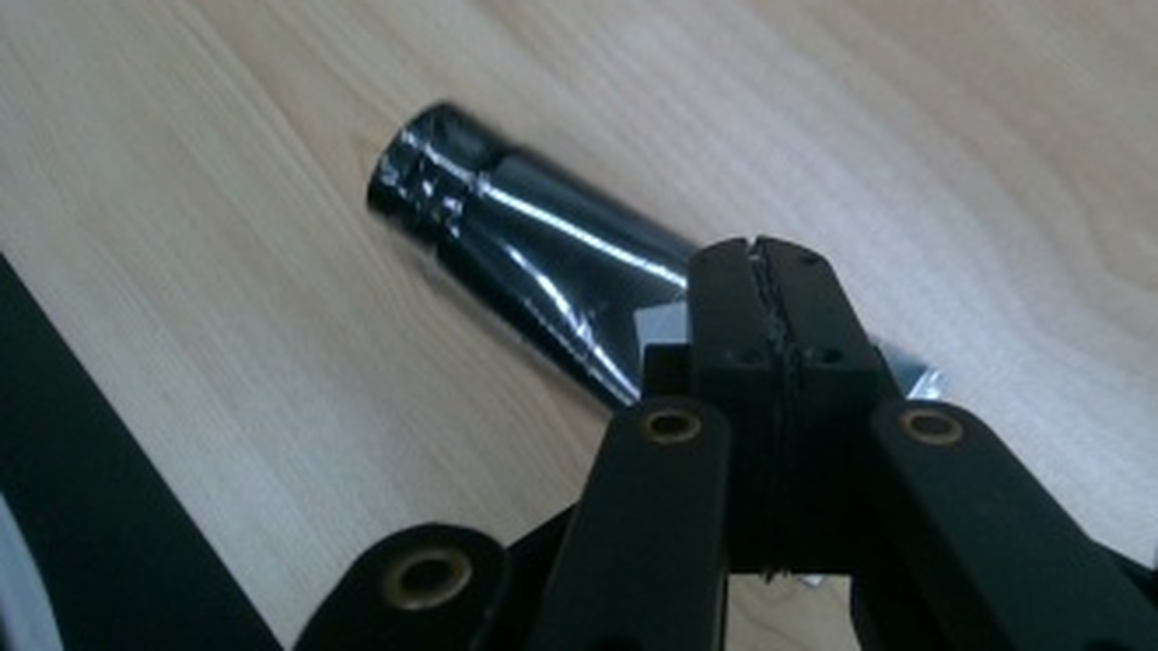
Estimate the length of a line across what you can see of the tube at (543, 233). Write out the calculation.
True size ≈ 3.6 cm
Endpoints: (487, 303), (582, 187)
Size in pixels = √((582 − 487)² + (303 − 187)²) = 150 px
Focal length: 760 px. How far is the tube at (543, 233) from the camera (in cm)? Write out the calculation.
Distance = focal length × true size / size in pixels = 760 × 3.6 / 150 = 18.2 cm
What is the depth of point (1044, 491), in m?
0.061
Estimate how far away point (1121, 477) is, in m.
0.190
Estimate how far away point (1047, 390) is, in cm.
19.6
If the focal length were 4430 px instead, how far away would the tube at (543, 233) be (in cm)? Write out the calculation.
Distance = focal length × true size / size in pixels = 4430 × 3.6 / 150 = 106.3 cm
